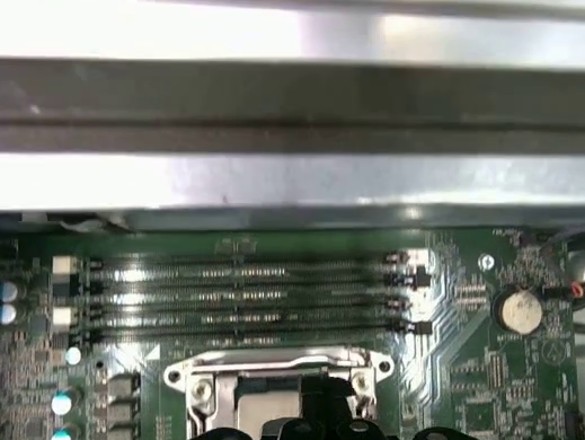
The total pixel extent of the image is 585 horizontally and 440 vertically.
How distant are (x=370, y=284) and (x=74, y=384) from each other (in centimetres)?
13.6

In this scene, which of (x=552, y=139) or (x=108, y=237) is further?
(x=108, y=237)

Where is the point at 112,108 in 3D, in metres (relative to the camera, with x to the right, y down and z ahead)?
(-0.022, -0.013, 0.054)

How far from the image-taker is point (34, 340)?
191 mm

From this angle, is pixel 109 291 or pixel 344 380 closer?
pixel 344 380

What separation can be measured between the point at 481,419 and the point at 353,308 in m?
0.08

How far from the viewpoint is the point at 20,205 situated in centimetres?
5.3

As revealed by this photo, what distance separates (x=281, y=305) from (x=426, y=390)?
0.08 m

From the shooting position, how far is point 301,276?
203 mm

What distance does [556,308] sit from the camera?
0.21 metres

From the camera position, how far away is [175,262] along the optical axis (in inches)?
7.81

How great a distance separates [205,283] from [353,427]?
0.10 m

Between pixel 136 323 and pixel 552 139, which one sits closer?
pixel 552 139

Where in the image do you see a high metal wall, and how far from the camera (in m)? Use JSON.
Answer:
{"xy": [274, 107], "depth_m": 0.056}

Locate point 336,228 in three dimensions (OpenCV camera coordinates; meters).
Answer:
(0.020, 0.004, 0.202)

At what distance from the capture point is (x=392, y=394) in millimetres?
203

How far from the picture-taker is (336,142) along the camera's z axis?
0.188 feet

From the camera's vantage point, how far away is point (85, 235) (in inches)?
7.63
